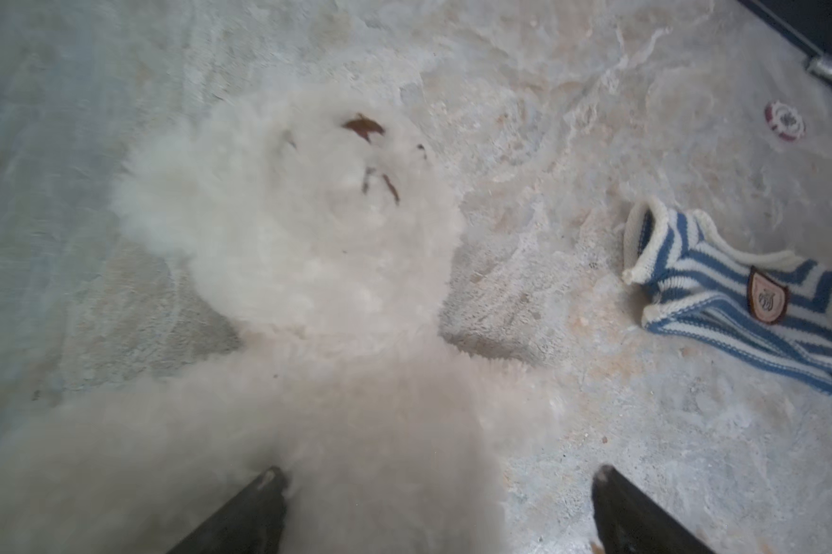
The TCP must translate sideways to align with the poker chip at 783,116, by 0.330 m to the right.
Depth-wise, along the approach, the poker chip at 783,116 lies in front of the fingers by 0.275 m.
